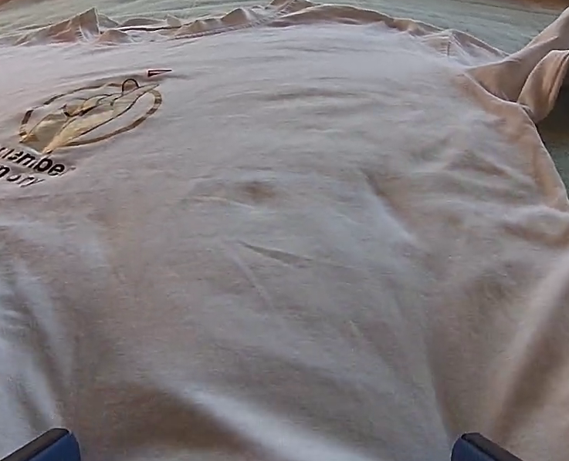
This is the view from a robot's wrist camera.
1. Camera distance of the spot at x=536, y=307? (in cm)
Estimated at 17.6 cm.
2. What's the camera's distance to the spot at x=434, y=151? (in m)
Approximately 0.255 m.
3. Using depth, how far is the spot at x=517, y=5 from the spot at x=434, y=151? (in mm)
Somewhere around 449 mm.
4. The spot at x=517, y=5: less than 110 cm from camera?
Yes
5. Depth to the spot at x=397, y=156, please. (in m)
Estimated at 0.250 m.
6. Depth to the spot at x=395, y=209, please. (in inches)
The camera is 8.6 in from the spot at x=395, y=209.
